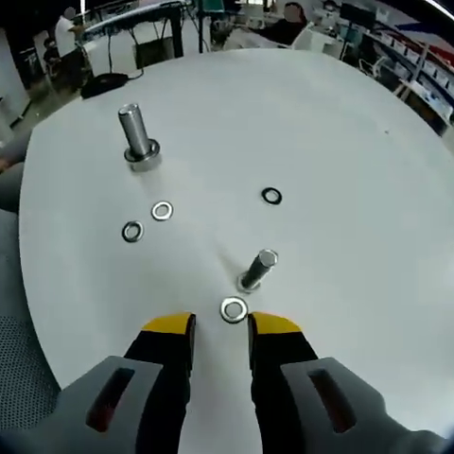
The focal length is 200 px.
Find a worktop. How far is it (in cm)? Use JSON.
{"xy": [369, 236], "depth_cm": 15.3}
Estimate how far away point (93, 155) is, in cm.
20.2
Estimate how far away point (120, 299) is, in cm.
13.0
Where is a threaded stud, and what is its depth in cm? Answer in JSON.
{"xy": [257, 270], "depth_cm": 9.1}
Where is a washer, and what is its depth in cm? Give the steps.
Position in the image: (234, 309)
Endpoints: (219, 310), (248, 310)
Span in pixels = 248 - 219 = 29 px
Physical span: about 2.0 cm
Depth = focal length * physical span / span in pixels = 200 * 2.0 / 29 = 13.8 cm
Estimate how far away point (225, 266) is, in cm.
14.3
